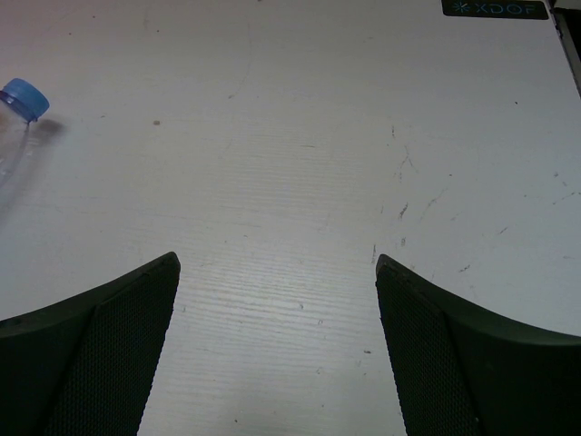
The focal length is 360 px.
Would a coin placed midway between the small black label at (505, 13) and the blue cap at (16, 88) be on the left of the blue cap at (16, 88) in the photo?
no
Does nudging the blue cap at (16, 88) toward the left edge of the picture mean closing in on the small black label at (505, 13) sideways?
no
